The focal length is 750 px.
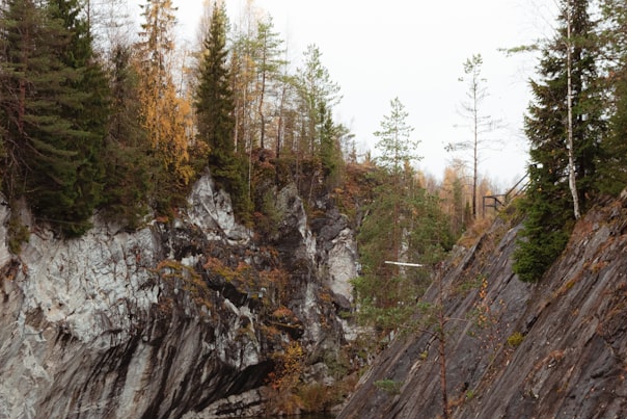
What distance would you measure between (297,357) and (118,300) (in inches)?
707

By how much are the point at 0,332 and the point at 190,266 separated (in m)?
16.8

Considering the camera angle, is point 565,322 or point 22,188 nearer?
point 565,322

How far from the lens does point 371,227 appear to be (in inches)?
1902

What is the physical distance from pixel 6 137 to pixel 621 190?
121 ft

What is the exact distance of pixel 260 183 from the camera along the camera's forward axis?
69519mm

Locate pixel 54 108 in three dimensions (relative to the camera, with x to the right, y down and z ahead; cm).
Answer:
(-1627, -632, 4667)

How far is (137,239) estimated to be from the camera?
55595 millimetres

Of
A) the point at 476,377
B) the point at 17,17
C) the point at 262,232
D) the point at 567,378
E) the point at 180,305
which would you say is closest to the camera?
the point at 567,378

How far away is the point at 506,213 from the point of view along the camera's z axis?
27.5 meters

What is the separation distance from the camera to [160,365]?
55.7m

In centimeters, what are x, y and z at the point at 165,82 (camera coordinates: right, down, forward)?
(-1201, -1026, 6063)

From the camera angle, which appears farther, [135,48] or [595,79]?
[135,48]

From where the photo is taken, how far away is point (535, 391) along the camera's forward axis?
14.5 m

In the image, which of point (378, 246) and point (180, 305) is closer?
point (378, 246)

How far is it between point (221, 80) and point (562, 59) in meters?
47.0

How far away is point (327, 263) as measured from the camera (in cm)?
7073

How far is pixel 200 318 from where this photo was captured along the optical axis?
188 feet

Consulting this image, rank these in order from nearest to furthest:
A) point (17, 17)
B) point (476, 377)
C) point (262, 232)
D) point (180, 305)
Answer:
point (476, 377)
point (17, 17)
point (180, 305)
point (262, 232)

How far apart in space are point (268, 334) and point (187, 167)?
608 inches

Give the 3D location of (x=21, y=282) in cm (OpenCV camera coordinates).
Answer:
(-1861, 463, 4696)

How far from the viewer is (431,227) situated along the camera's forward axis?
71.4ft

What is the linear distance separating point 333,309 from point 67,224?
27.5m
